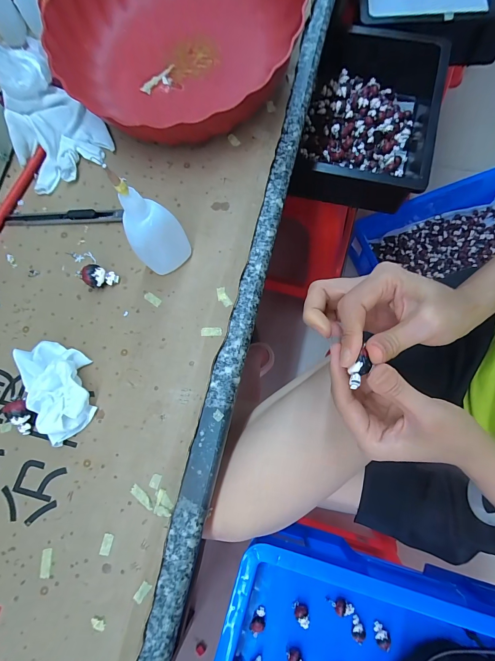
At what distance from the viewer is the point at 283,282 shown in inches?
36.83

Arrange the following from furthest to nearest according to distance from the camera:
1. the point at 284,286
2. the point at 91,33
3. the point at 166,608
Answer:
the point at 284,286
the point at 91,33
the point at 166,608

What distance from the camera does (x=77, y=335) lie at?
0.29 m

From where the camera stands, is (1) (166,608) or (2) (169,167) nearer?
(1) (166,608)

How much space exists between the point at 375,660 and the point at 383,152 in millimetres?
831

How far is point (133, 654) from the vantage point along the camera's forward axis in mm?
205

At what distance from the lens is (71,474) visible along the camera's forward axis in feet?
0.83

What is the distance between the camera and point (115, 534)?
0.23m

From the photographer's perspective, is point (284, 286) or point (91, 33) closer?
point (91, 33)

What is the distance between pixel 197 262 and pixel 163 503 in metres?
0.22

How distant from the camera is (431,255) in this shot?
1.04 m

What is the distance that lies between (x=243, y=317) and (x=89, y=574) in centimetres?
24.6

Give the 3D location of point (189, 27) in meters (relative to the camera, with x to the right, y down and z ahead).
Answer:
(-0.059, -0.325, 0.384)

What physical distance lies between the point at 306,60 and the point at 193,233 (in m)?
0.25

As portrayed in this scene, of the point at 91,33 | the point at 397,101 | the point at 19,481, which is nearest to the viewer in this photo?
the point at 19,481

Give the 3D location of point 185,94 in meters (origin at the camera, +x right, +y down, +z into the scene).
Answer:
(-0.062, -0.245, 0.364)

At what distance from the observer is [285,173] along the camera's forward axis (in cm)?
33.4

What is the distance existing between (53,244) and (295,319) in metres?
0.79

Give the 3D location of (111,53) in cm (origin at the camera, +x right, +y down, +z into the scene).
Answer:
(-14.7, -29.9, 39.2)

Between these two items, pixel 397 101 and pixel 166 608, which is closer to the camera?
pixel 166 608

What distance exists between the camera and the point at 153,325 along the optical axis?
0.29m

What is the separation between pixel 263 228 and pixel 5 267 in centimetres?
25.8

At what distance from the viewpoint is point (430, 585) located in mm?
295
